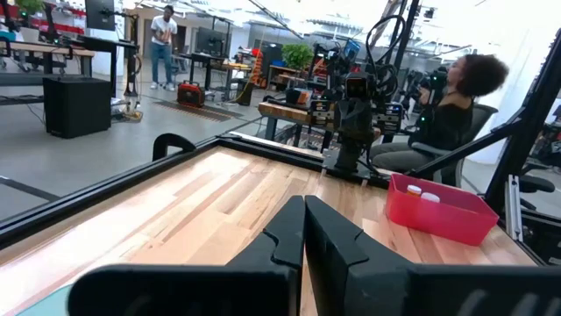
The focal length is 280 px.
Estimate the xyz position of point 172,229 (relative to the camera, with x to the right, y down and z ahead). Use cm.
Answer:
(-16.1, 10.1, 41.4)

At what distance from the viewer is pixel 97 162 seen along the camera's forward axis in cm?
249.3

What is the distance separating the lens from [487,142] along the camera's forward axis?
665 millimetres

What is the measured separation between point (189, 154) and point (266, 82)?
4.633 meters

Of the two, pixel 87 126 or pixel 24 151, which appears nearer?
pixel 24 151

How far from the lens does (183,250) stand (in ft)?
1.238

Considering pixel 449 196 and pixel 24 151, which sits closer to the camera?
pixel 449 196

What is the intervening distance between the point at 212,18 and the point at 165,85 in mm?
1496

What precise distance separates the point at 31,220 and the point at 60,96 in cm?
313.7

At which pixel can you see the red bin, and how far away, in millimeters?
(438, 209), 534 millimeters

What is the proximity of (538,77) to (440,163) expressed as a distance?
269 mm

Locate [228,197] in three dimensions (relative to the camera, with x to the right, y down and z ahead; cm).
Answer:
(-10.3, 7.0, 54.2)

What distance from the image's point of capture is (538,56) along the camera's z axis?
3.835 meters

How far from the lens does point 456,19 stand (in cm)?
415.6

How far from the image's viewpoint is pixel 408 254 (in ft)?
1.545

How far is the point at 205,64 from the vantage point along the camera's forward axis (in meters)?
5.146

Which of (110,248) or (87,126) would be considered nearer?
(110,248)

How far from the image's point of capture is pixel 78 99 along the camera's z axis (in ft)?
9.427
